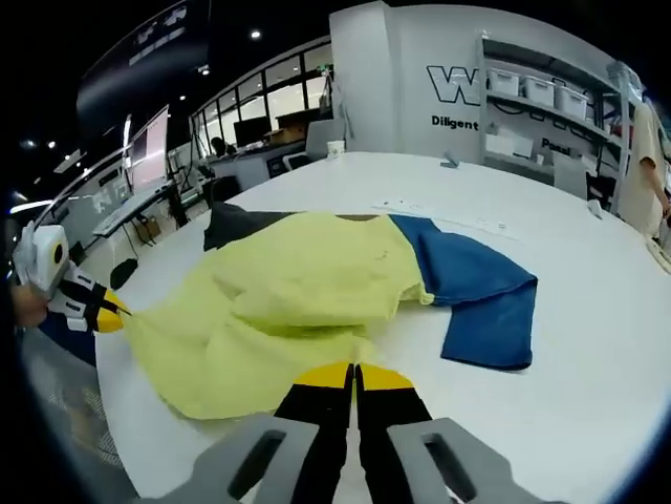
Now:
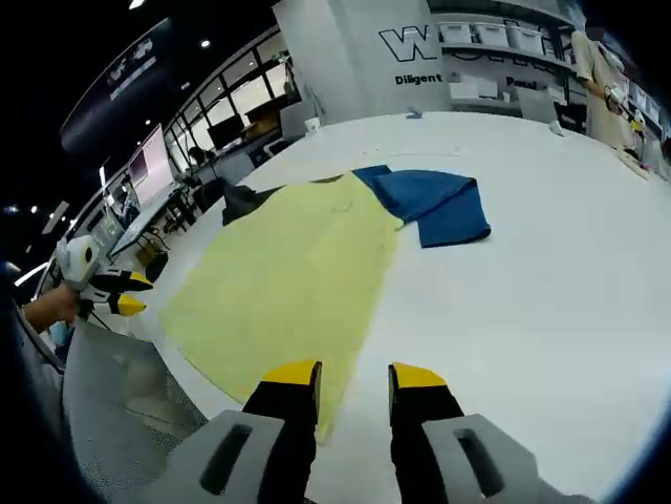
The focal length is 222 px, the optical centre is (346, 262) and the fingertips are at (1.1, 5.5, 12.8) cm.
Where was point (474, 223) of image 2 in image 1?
[517, 343]
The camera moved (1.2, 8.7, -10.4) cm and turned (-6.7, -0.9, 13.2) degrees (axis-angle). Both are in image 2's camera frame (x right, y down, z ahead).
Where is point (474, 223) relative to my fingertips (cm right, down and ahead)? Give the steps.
Match in image 1: (517, 343)
Lens distortion: too large to triangulate
Depth by eye: about 24.3 cm
Right of the camera: about 16.0 cm
Down from the camera: about -4.9 cm
From the fingertips = (right, down, depth) - fingertips = (16.0, -4.9, 24.3) - (1.1, 5.5, 12.8) = (14.9, -10.4, 11.5) cm
Would the fingertips close on that exact spot? no
